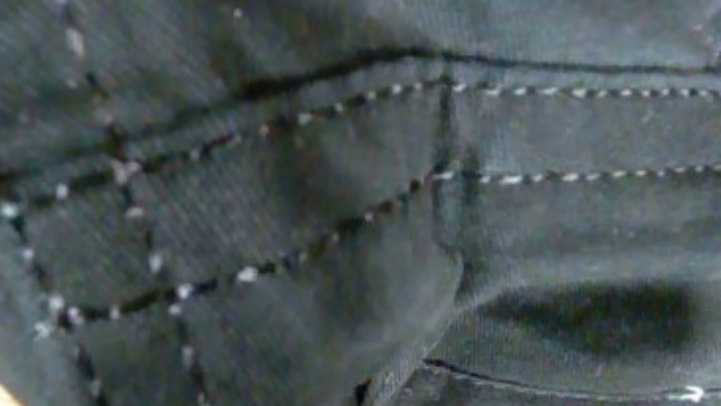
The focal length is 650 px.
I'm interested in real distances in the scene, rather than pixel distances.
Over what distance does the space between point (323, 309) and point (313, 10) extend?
0.105ft

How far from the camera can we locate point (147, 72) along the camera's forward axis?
61 millimetres

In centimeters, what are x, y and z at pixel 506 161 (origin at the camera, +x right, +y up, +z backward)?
(1.8, 0.5, -8.4)

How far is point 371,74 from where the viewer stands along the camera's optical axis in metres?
0.071

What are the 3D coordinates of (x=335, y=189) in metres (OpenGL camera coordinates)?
(-0.003, 0.001, -0.072)

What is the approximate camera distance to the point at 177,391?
0.204 feet

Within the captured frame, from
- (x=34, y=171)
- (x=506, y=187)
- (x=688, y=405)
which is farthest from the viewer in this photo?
(x=688, y=405)

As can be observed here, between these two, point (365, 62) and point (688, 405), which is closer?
point (365, 62)

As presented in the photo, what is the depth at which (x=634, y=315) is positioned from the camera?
0.342 ft

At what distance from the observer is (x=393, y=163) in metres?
0.076

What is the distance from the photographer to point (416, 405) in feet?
0.355

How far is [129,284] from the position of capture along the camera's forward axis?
0.198 ft

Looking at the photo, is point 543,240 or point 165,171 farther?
point 543,240

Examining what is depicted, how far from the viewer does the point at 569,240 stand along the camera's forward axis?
9.1 cm

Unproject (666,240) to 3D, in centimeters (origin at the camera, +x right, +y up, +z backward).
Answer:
(4.3, -0.5, -9.4)

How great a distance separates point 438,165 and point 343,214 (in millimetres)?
15

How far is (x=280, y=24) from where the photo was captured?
0.066m

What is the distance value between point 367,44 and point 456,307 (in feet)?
0.142

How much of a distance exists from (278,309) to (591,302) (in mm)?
58

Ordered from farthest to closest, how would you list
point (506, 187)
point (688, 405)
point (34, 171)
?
point (688, 405) → point (506, 187) → point (34, 171)

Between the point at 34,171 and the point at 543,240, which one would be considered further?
the point at 543,240

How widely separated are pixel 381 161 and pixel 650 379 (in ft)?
0.221

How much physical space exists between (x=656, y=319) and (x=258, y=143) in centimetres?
7.3
